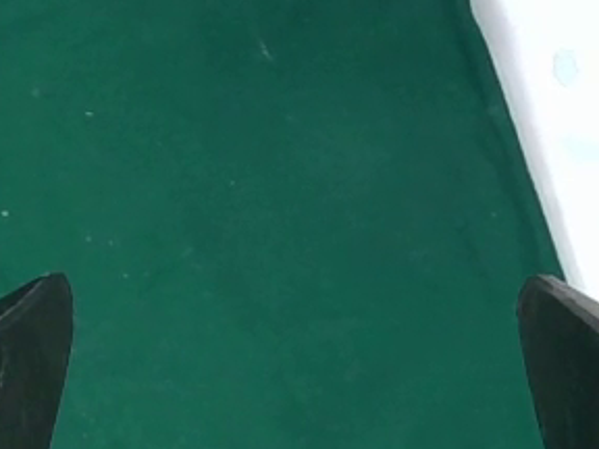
Find the depth of the spot at (535, 44). Give it in m.
0.218
Quick check: how far is the spot at (298, 177) from the spot at (462, 377), in m?
0.091
whether the spot at (462, 377) is farther from the viewer than the spot at (575, 121)
Write 1 for yes and 0 for no.
1
What is the distance between the camera and the spot at (5, 406), in m?
0.117
How far does the camera sit from the spot at (136, 173), in m?
0.255
Work out how far the spot at (477, 269) is from the camera's viewpoint. Give it in m.
0.255
How far away from the viewer does the spot at (298, 177) sit, in m?
0.247
Estimate the real-world distance between the spot at (575, 121) and the spot at (5, 406). Give it in m.
0.172
